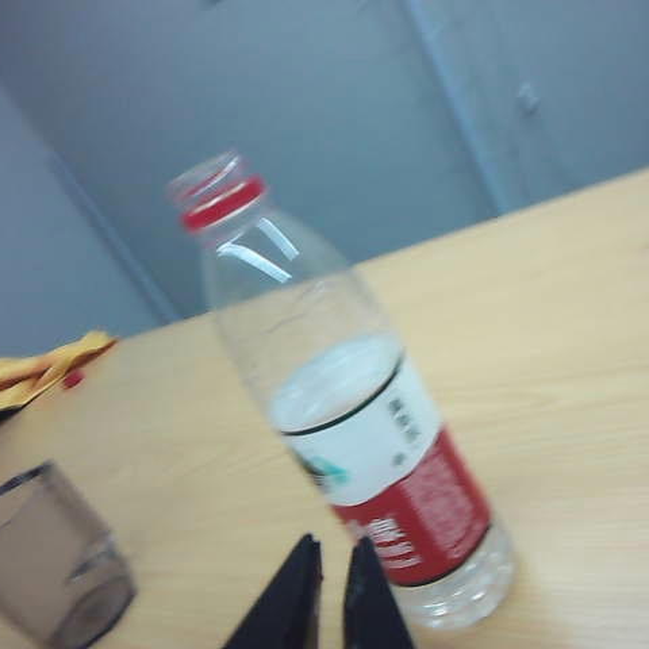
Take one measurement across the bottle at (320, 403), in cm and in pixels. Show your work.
Real span ≈ 5.8 cm
Opposite edges: (275, 431), (404, 352)
Span in pixels = √((404 − 275)² + (431 − 352)²) = 151 px
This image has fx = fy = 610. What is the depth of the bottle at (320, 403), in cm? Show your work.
Distance from the camera = focal length × real span ÷ span in pixels = 610 × 5.8 ÷ 151 = 23.4 cm
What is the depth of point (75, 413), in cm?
86.6
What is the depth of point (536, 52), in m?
1.70
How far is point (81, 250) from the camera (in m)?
2.52
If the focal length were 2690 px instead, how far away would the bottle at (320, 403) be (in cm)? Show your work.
Distance from the camera = focal length × real span ÷ span in pixels = 2690 × 5.8 ÷ 151 = 103.3 cm
